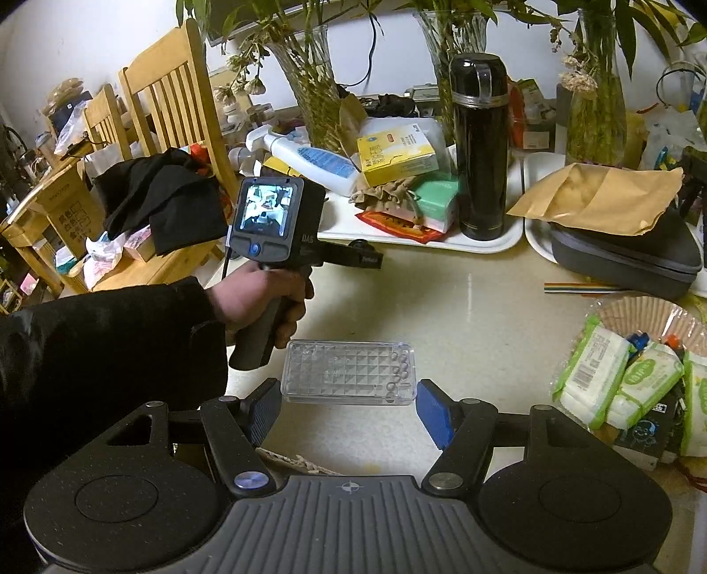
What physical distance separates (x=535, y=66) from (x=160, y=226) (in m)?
1.062

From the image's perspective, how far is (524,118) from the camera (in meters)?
0.599

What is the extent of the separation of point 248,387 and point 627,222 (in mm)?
426

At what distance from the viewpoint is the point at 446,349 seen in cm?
33.6

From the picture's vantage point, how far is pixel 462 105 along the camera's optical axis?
289 millimetres

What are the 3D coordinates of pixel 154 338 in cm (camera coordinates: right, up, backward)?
(-14.5, -2.4, -21.6)

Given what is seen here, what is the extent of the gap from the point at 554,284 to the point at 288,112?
3.438 feet

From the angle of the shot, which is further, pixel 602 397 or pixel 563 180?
pixel 563 180

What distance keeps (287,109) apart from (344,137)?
2.370 ft

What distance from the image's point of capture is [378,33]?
758 millimetres

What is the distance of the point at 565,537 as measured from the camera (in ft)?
0.117

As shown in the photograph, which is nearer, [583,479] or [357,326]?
[583,479]

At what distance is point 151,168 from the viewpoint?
2.209 ft

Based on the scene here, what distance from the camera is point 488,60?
0.233m

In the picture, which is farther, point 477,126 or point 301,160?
point 301,160

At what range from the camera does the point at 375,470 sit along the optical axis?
0.277 meters

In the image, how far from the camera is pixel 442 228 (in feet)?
1.364

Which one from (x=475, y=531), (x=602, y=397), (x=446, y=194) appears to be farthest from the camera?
(x=446, y=194)

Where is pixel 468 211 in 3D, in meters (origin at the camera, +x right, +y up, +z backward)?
(0.153, 0.122, -0.396)

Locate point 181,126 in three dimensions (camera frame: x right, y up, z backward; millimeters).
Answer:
(-468, 500, -737)

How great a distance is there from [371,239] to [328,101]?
281 millimetres

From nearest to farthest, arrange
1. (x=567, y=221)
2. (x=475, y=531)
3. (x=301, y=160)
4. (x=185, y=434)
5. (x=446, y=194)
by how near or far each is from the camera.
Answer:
(x=475, y=531) → (x=185, y=434) → (x=567, y=221) → (x=446, y=194) → (x=301, y=160)

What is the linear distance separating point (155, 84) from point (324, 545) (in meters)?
1.070
